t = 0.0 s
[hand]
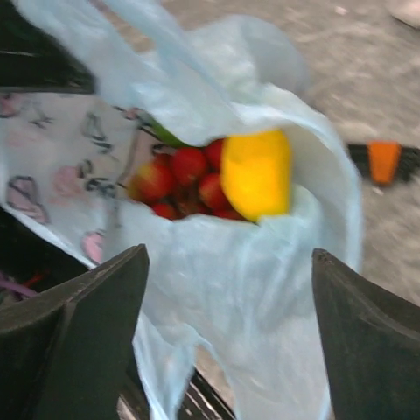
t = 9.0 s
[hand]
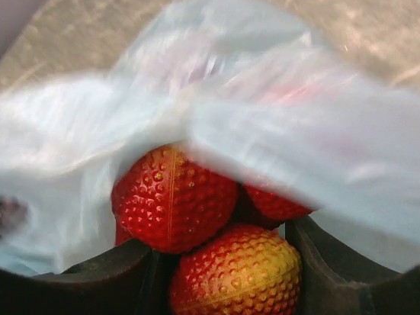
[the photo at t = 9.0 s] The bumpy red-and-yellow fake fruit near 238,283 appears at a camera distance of 0.088 m.
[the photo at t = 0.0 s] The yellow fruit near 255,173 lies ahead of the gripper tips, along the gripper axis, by 0.129 m.
